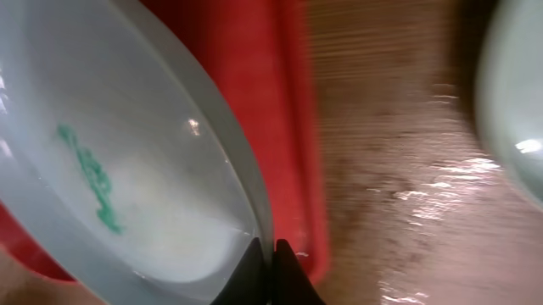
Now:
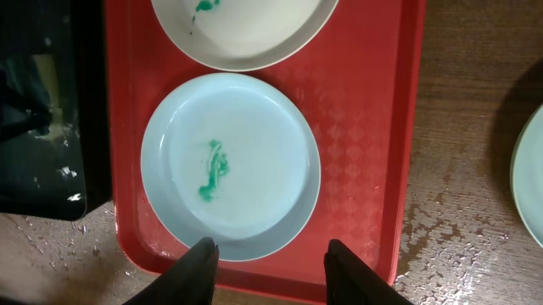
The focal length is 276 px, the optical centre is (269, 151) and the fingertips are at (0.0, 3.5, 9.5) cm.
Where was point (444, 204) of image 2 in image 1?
[384, 152]
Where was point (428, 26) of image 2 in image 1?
out of view
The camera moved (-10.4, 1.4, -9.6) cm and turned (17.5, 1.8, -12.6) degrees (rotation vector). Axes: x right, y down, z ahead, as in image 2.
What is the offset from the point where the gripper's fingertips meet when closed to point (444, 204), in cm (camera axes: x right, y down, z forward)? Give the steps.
In image 1: (384, 152)
Lens distortion: small
Corrected for the turn = (384, 152) rotated by (-17.5, -1.8, 12.6) degrees = (368, 264)
Disparity in x = 368 - 444 = -76 px
Pixels from centre = 368 - 269 = 99 px
Depth = (focal length * move right - pixels from centre * move ahead) / disparity = (276 * (-10.4) - 99 * (-9.6)) / (-76) = (-2870.4 - (-950.4)) / (-76) = -1920 / (-76) = 25.3 cm
Right of the camera ~ 16.2 cm
Down from the camera ~ 4.9 cm
Offset = (right, down, depth) - fingertips = (16.2, 4.9, 25.3) - (0.0, 3.5, 9.5) = (16.2, 1.4, 15.8) cm
Between the fingers? no
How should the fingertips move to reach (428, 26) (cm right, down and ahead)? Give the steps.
In image 1: out of view, so can't triangulate
Depth by eye ~ 23.4 cm
Right of the camera ~ 13.6 cm
Down from the camera ~ -10.7 cm
Offset = (right, down, depth) - fingertips = (13.6, -10.7, 23.4) - (0.0, 3.5, 9.5) = (13.6, -14.2, 13.9) cm
Between the fingers? no
